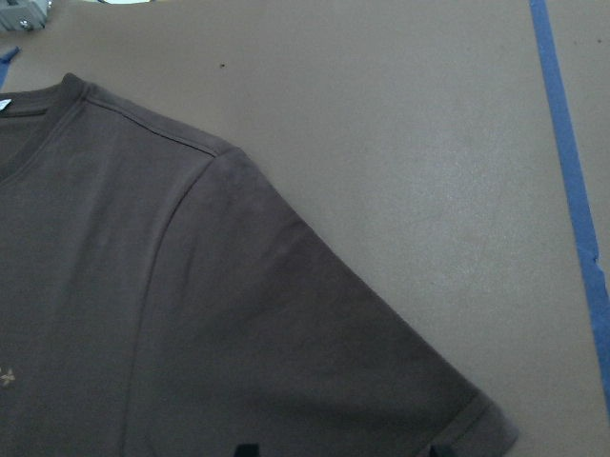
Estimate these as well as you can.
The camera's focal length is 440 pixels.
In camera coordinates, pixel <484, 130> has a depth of 26.0 cm.
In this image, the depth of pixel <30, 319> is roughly 24.9 cm.
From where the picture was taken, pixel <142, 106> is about 31.1 cm away.
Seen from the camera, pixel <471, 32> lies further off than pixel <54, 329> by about 5.2 cm.
